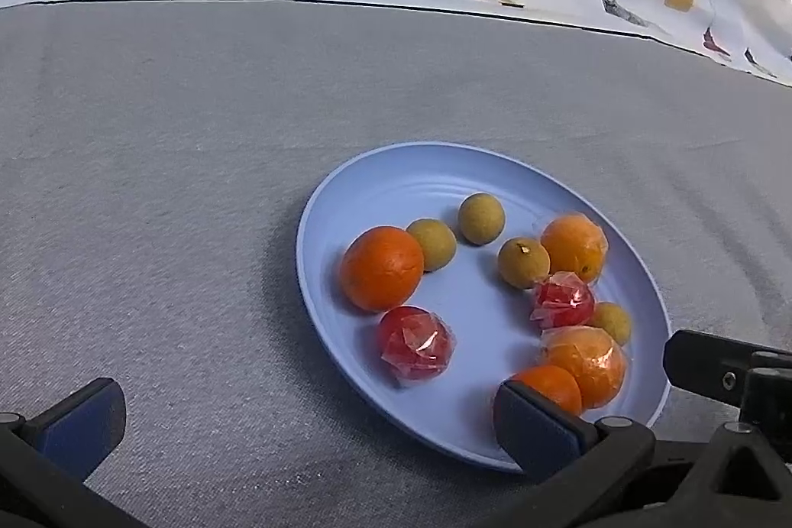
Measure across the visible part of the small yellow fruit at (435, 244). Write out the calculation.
Actual size ≈ 2.5 cm
Edge pixels: (424, 218), (444, 265)
Size in the image = √((444 - 424)² + (265 - 218)²) = 51 px
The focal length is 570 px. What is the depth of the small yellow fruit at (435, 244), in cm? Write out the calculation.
Depth = focal length · actual size / size in the image = 570 · 2.5 / 51 = 27.9 cm
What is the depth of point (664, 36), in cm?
66.0
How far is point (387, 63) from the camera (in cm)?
42.9
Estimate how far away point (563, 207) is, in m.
0.317
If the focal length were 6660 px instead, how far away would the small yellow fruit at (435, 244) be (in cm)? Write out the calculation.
Depth = focal length · actual size / size in the image = 6660 · 2.5 / 51 = 326.5 cm
